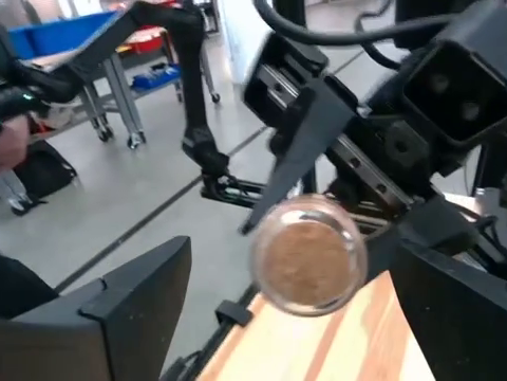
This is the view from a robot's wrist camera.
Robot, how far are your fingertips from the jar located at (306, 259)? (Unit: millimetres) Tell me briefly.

It's 5 mm.

